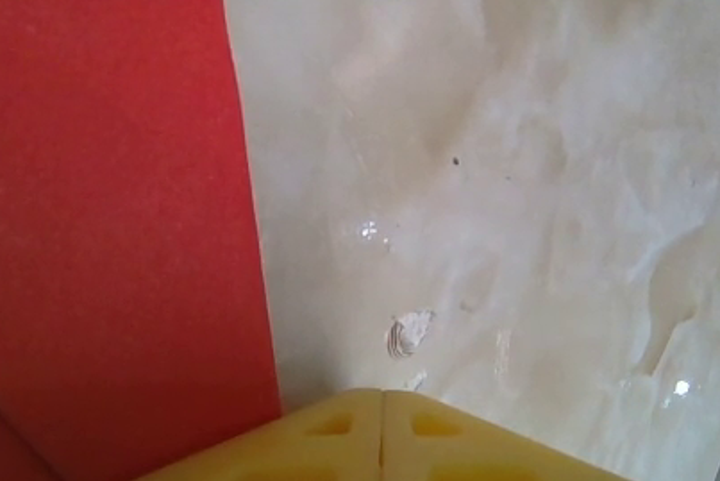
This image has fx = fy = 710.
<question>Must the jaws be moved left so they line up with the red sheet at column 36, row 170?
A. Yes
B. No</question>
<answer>A</answer>
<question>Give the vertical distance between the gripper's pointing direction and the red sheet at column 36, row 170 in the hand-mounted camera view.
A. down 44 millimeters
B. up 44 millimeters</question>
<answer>B</answer>
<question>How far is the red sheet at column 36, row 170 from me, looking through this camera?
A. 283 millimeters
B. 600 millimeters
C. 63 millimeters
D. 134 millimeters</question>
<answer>C</answer>
